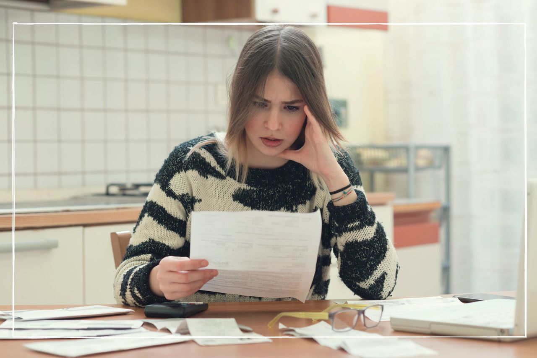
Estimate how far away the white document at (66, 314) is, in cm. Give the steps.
Opposite edges: (0, 317), (130, 309)
Real size ≈ 29.5 cm
Size in pixels = √((130 − 0)² + (317 − 309)²) = 130 px
Focal length ≈ 1160 px
Distance = focal length × real size ÷ size in pixels = 1160 × 29.5 ÷ 130 = 263.2 cm
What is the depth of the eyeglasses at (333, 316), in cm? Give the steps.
Opposite edges: (274, 317), (382, 317)
Real size ≈ 23.5 cm
Size in pixels = 382 − 274 = 108 px
Distance = focal length × real size ÷ size in pixels = 1160 × 23.5 ÷ 108 = 252.4 cm
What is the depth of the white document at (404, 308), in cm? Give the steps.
Opposite edges: (349, 303), (450, 297)
Real size ≈ 23.4 cm
Size in pixels = √((450 − 349)² + (303 − 297)²) = 101 px
Distance = focal length × real size ÷ size in pixels = 1160 × 23.4 ÷ 101 = 268.8 cm
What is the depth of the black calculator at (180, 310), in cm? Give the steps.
Opposite edges: (143, 309), (207, 309)
Real size ≈ 14.3 cm
Size in pixels = 207 − 143 = 64 px
Distance = focal length × real size ÷ size in pixels = 1160 × 14.3 ÷ 64 = 259.2 cm
